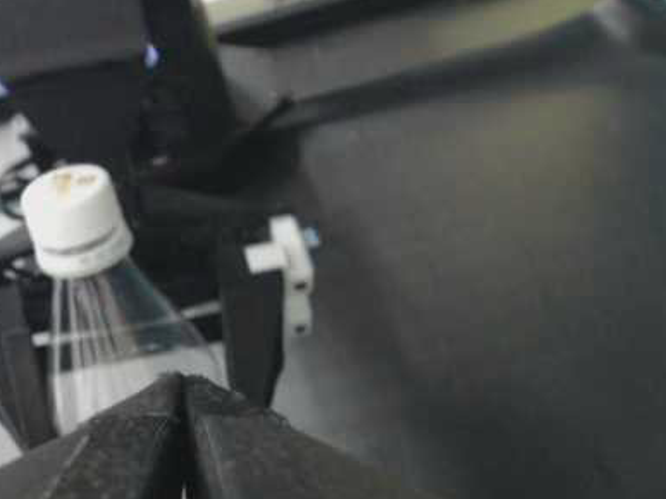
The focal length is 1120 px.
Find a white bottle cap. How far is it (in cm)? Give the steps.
Location: (74, 221)
Opposite edges: (58, 169), (92, 272)
Size in pixels = √((92 − 58)² + (272 − 169)²) = 108 px
Physical size ≈ 3.6 cm
Distance = focal length × physical size ÷ size in pixels = 1120 × 3.6 ÷ 108 = 37.3 cm
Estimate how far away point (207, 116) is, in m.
0.82
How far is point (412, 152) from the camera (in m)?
0.75
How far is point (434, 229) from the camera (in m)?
0.67
